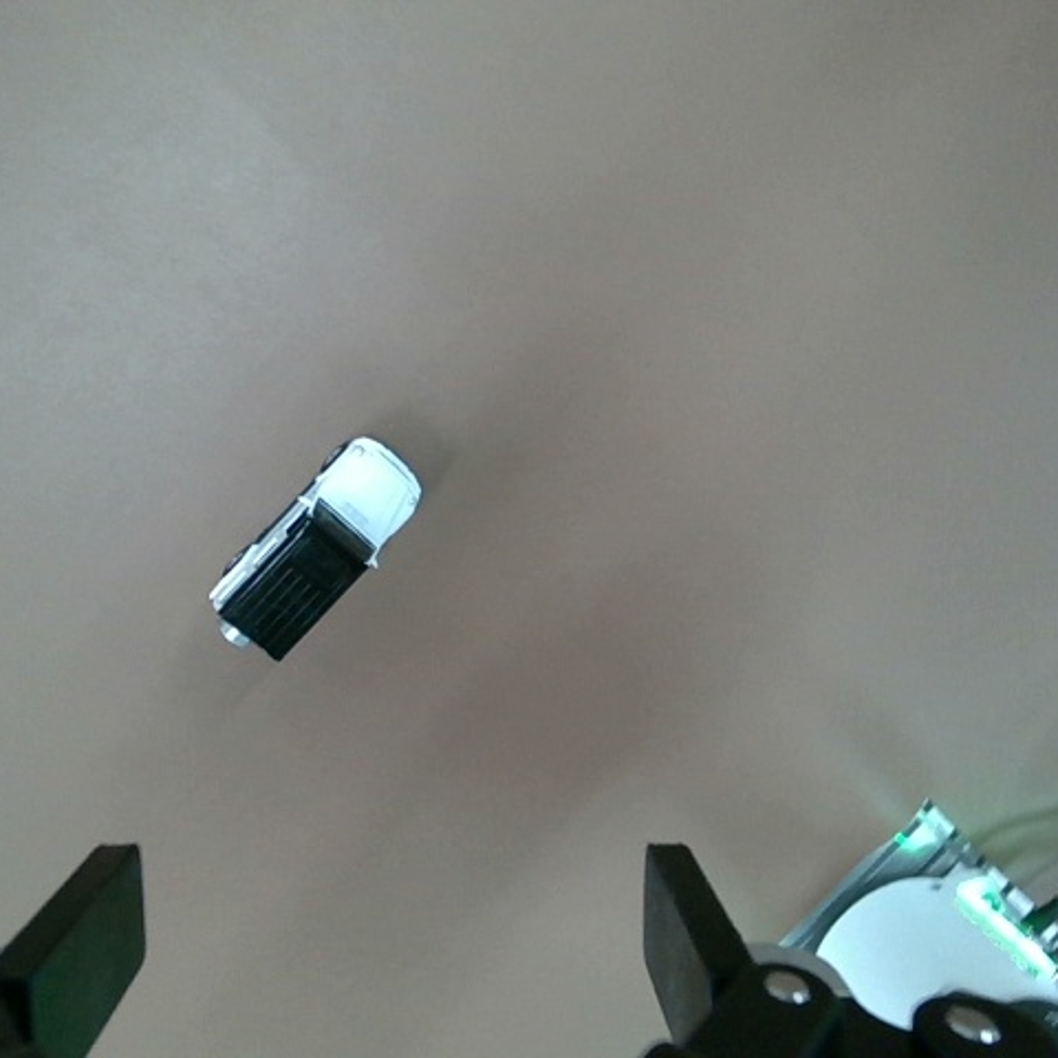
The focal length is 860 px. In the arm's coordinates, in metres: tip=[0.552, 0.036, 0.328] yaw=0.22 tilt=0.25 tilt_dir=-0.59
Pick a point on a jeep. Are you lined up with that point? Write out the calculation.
Jeep: at (314, 554)
Going straight down, the gripper lands at: (328, 508)
Offset right in the image: about -0.010 m
Offset up in the image: about -0.021 m
Image right, in the arm's axes = (cos(yaw), sin(yaw)) = (cos(0.22), sin(0.22)) = (0.976, 0.218)
Image up, in the arm's axes = (-sin(yaw), cos(yaw)) = (-0.218, 0.976)
Move = offset right * image right + offset up * image up = -0.010 * (0.976, 0.218) + (-0.021) * (-0.218, 0.976) = (-0.005, -0.023) m
Target = tip + move = (0.552, 0.036) + (-0.005, -0.023) = (0.547, 0.013) m
Length of the move = sqrt((-0.005)^2 + (-0.023)^2) = 0.024 m
Lined up (within 0.02 m)? 0.024 >= 0.02, so no
